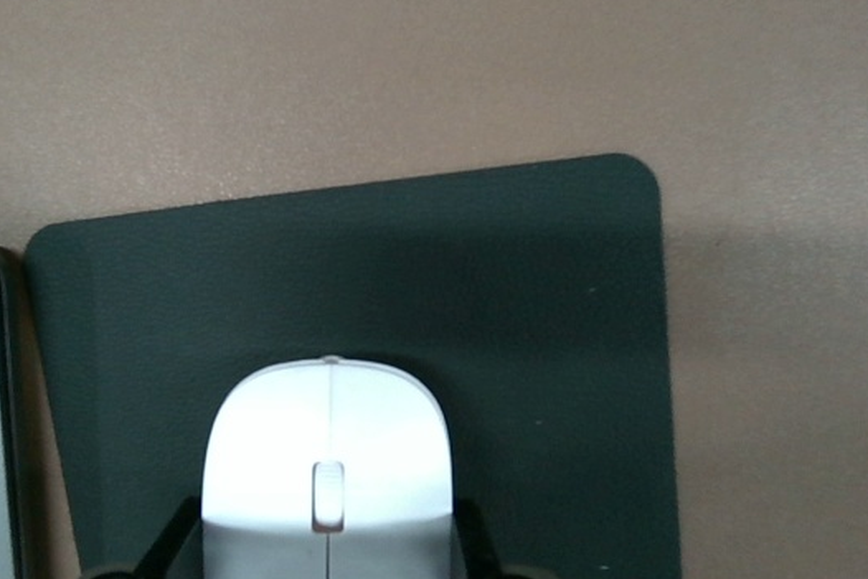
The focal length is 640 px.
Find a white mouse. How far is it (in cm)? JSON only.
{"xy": [325, 469], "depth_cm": 14.4}
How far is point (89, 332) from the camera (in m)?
0.17
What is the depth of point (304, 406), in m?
0.14
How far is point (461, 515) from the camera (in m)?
0.15
